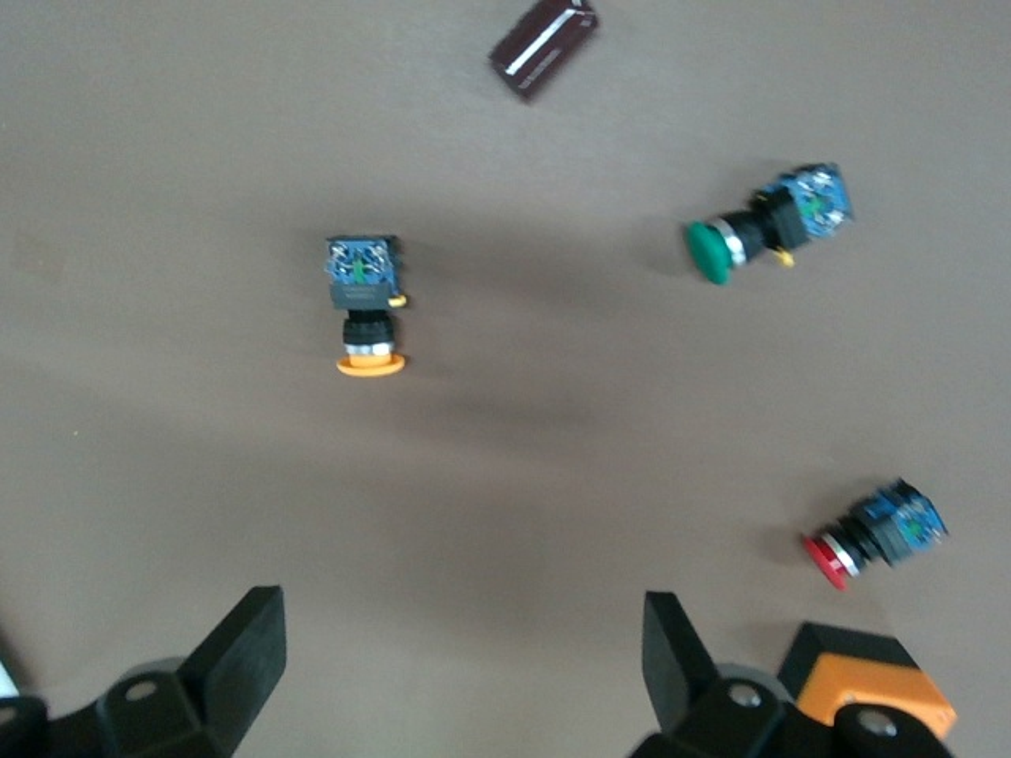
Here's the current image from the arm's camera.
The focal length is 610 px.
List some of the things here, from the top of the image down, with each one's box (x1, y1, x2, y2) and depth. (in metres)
- dark brown rectangular object: [490, 0, 599, 99], 0.291 m
- orange and black block: [779, 622, 957, 739], 0.408 m

